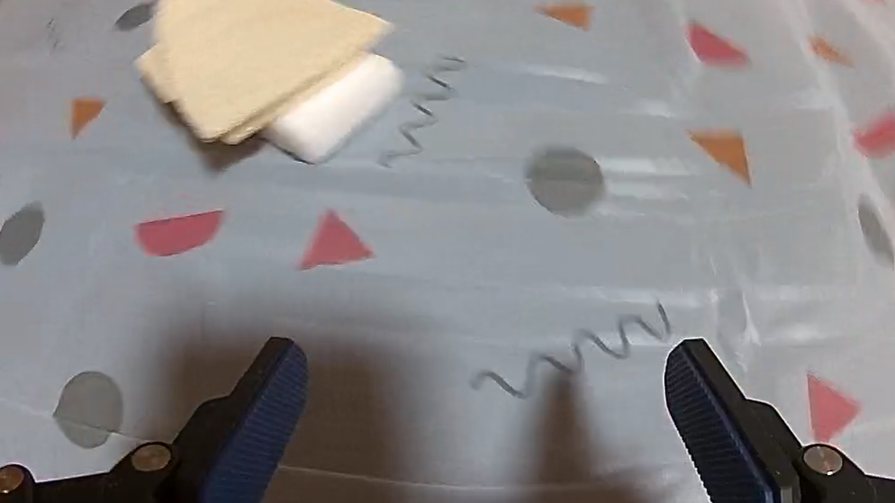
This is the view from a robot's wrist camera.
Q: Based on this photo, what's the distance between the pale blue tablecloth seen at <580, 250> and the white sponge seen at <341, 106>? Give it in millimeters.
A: 108 mm.
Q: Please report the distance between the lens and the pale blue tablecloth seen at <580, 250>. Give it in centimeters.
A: 19.5 cm.
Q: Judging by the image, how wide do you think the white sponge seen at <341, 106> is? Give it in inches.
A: 0.9 in.
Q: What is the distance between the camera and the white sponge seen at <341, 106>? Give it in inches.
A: 8.4 in.
